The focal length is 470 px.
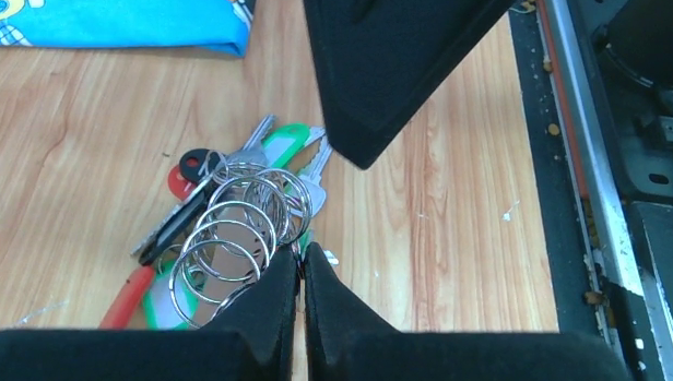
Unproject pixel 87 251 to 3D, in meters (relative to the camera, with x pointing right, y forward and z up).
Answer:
(-0.112, 0.204, -0.028)

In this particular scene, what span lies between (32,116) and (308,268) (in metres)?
0.198

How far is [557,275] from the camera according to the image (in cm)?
25.7

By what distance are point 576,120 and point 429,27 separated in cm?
23.6

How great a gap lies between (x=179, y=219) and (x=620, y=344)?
8.50 inches

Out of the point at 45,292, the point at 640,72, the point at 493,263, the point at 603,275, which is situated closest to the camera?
the point at 45,292

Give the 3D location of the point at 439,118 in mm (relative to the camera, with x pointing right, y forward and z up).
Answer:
(58, 270, 41)

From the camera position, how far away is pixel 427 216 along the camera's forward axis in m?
0.239

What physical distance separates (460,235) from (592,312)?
8.3cm

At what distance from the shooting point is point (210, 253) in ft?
0.634

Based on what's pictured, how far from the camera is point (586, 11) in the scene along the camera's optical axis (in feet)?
1.059

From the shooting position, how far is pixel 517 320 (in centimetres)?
22.1

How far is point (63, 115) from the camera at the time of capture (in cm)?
23.4

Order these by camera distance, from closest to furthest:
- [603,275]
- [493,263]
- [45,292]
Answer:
[45,292] < [493,263] < [603,275]

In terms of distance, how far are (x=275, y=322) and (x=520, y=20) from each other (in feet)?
1.106

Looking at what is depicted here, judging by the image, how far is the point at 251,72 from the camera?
0.873 ft

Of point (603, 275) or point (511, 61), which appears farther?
point (511, 61)

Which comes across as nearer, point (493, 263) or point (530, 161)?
point (493, 263)

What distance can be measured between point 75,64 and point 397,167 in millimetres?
185

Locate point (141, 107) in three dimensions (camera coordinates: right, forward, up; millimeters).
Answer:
(-104, 244, 44)

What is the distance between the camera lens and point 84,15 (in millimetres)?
254

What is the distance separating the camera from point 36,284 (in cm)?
19.4

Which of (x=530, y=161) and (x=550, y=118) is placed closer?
(x=530, y=161)
